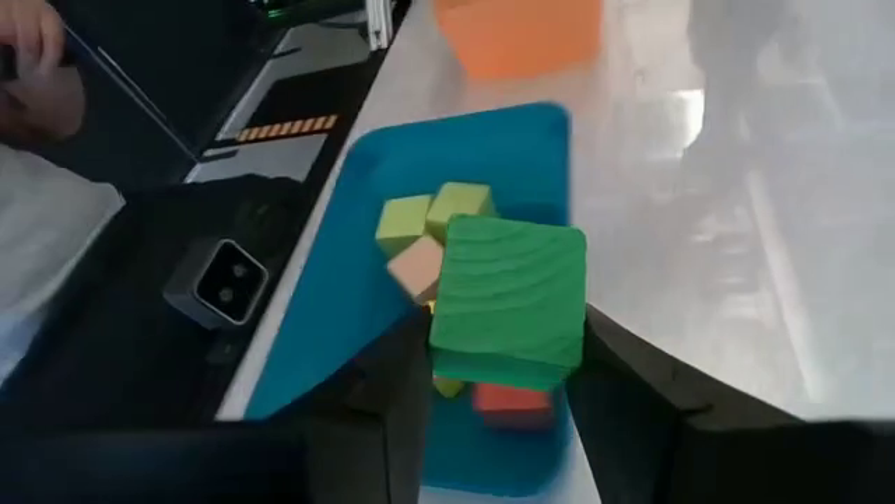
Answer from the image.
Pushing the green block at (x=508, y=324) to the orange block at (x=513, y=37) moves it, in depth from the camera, farther
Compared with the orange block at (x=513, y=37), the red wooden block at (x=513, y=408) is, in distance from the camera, closer.
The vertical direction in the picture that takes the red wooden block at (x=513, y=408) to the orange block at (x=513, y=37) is up.
